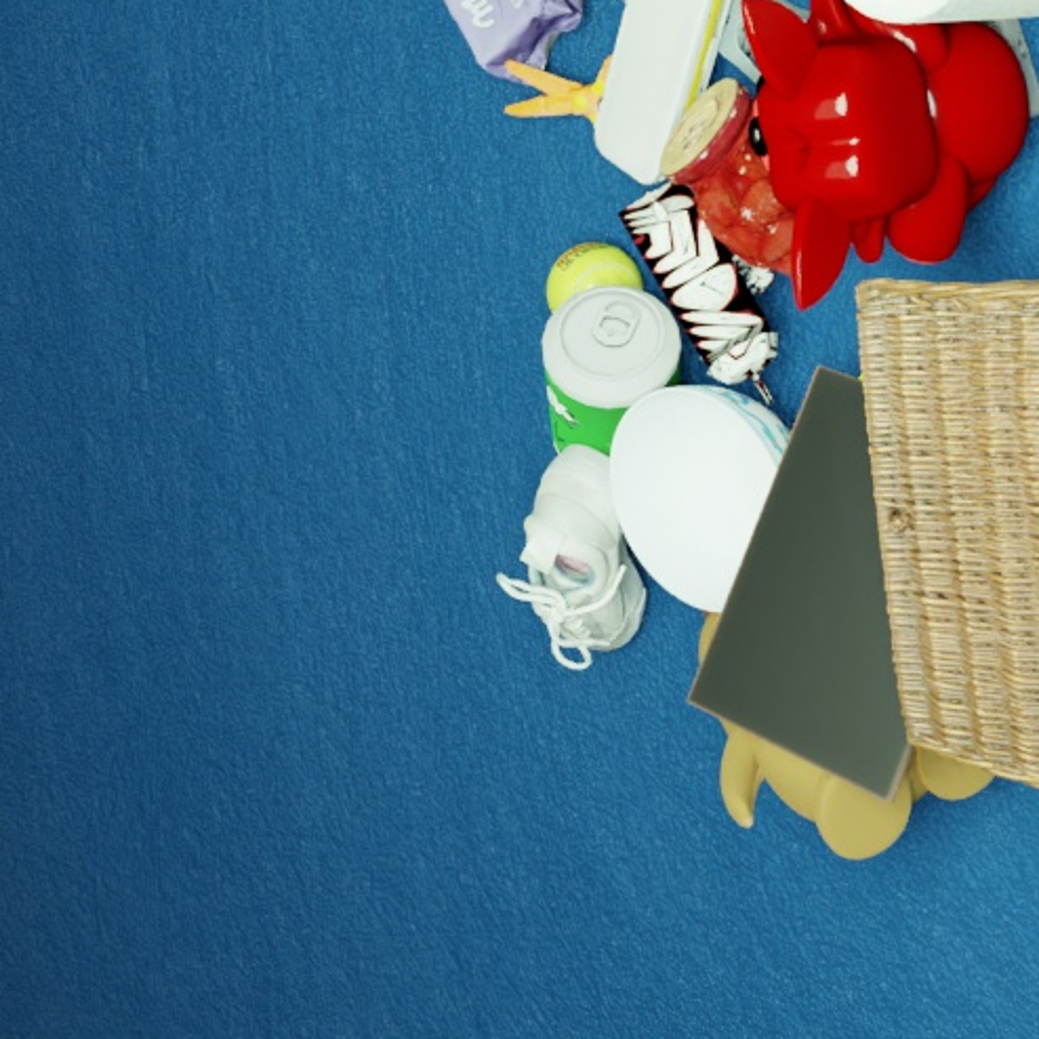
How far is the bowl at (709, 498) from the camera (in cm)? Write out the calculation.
Edges: (733, 390), (657, 584)
Real size ≈ 13.0 cm
Apparent size = √((733 - 657)² + (584 - 390)²) = 208 px
Focal length ≈ 1930 px
Distance = focal length × real size / apparent size = 1930 × 13.0 / 208 = 120.6 cm
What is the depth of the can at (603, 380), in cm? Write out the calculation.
Edges: (606, 286), (606, 453)
Real size ≈ 10.9 cm
Apparent size = 453 - 286 = 167 px
Distance = focal length × real size / apparent size = 1930 × 10.9 / 167 = 126.0 cm
